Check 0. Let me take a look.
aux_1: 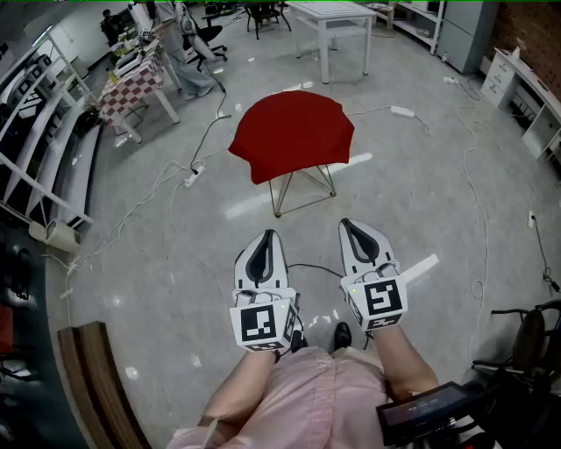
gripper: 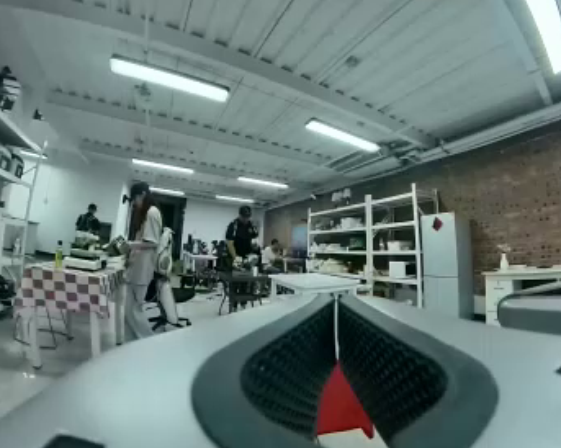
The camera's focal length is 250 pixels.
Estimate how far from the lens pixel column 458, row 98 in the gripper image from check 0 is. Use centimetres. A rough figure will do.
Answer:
Roughly 249 cm
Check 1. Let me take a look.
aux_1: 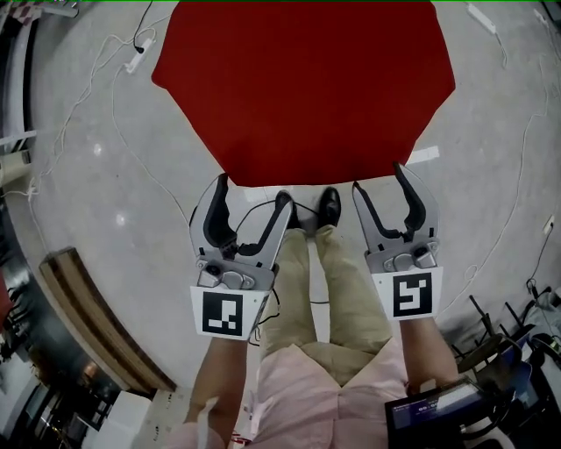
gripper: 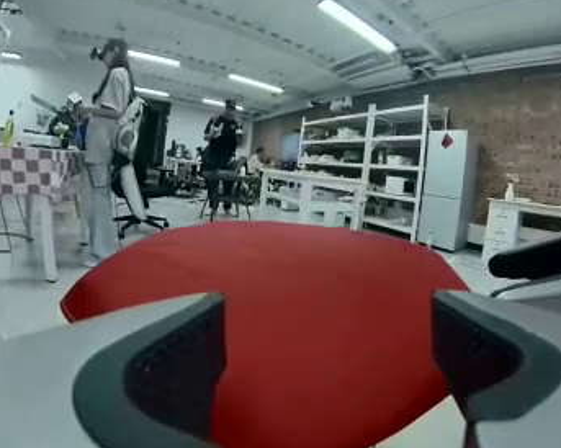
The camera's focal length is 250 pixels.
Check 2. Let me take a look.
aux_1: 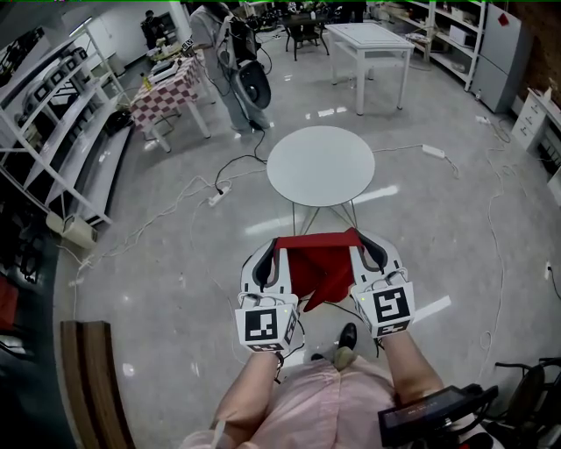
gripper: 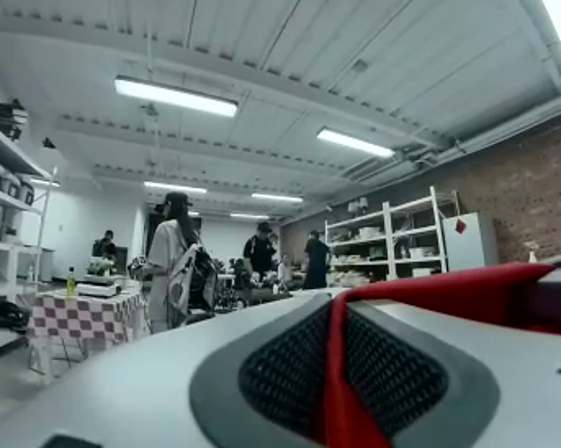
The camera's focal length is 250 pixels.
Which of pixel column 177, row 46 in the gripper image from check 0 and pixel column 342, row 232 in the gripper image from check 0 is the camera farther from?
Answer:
Pixel column 342, row 232 in the gripper image from check 0
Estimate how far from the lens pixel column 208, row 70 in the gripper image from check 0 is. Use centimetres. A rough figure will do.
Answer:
Roughly 261 cm
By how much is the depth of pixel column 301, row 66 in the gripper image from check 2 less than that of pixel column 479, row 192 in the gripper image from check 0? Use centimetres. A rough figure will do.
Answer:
72 cm
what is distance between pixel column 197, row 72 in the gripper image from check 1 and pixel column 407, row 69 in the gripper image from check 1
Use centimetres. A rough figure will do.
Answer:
Roughly 460 cm
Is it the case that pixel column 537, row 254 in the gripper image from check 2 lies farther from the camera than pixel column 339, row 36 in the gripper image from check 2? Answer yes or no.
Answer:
Yes
